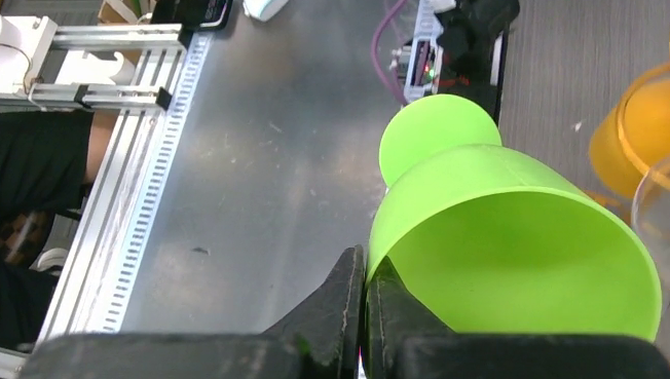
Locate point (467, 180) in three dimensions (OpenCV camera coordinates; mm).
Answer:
(34, -2, 113)

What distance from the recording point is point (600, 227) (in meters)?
0.12

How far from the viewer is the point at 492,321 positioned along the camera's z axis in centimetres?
15.6

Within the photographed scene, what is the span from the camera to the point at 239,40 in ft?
2.45

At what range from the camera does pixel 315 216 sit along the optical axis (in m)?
0.60

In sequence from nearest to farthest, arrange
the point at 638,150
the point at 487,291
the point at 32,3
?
the point at 487,291 < the point at 638,150 < the point at 32,3

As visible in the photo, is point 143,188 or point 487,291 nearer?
point 487,291

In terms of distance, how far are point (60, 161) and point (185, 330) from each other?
1.563 feet

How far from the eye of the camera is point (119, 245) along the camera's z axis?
2.223ft

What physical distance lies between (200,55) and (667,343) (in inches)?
30.09

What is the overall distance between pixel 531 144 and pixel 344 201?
257mm

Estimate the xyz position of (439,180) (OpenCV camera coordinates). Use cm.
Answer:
(2.9, -0.3, 12.1)

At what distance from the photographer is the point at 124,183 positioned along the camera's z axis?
28.06 inches

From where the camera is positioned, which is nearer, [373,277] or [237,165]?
[373,277]

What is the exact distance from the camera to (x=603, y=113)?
54.7cm

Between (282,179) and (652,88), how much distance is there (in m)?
0.46

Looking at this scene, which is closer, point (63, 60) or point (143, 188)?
point (143, 188)

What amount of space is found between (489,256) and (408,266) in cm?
3.1

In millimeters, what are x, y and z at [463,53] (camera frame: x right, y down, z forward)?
(158, -165, 535)

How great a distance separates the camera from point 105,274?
0.67 m

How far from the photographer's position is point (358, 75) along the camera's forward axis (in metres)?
0.66

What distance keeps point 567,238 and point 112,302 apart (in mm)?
657

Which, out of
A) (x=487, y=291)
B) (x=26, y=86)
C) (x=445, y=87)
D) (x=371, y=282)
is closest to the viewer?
(x=371, y=282)
